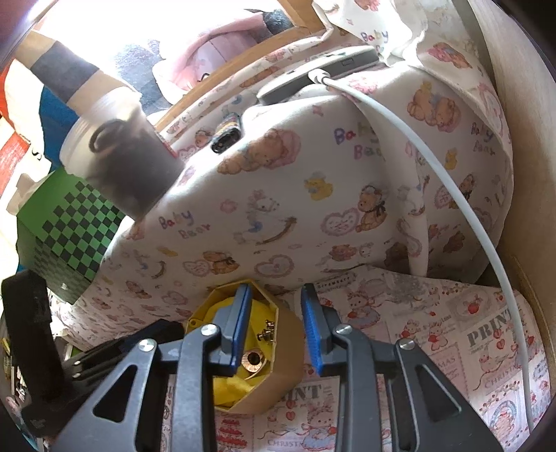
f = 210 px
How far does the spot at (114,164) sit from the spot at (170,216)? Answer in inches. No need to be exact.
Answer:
It comes to 3 inches.
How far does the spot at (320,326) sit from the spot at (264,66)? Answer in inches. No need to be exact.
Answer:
It comes to 9 inches.
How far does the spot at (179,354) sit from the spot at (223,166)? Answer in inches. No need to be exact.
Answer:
It comes to 4 inches.
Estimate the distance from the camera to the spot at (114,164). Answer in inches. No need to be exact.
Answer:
Close to 5 inches.
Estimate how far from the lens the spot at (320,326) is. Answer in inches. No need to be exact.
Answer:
Somewhere near 3 inches.
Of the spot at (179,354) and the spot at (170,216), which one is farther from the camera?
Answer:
The spot at (170,216) is further away.
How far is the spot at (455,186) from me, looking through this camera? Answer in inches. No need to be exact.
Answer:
2 inches from the camera.
